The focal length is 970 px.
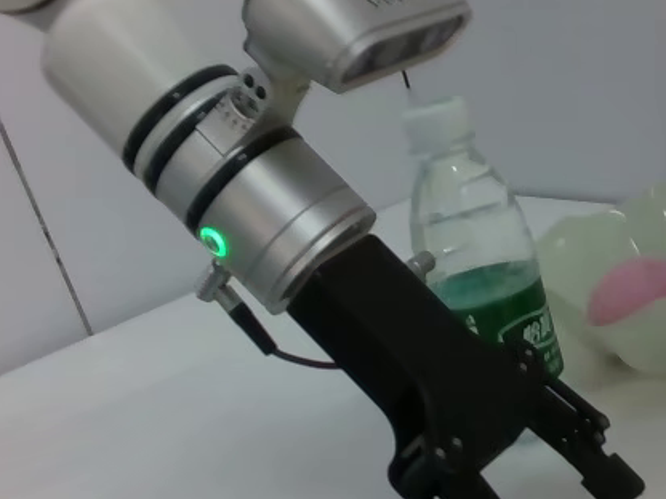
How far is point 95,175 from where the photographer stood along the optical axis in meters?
0.927

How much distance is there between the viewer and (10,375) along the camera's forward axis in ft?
2.917

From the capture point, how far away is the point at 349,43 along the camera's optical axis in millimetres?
318

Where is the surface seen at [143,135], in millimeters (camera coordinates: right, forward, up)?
(-68, 361, 41)

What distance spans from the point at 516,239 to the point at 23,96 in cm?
57.5

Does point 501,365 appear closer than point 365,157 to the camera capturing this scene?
Yes

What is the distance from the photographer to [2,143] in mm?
890

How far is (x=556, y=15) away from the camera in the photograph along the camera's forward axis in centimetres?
79.7

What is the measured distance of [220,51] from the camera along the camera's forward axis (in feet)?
3.150

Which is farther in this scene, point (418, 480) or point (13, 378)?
point (13, 378)

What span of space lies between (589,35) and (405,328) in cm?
50.4

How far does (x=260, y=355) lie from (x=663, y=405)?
0.340m

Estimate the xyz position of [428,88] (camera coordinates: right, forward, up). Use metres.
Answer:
(0.099, 1.013, 0.168)

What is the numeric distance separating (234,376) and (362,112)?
1.359 ft

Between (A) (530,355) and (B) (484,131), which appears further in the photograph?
(B) (484,131)

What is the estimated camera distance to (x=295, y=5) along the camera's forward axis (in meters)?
0.323

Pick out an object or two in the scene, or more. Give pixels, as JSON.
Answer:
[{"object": "pink peach", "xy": [655, 290]}]

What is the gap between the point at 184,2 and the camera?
0.940 meters
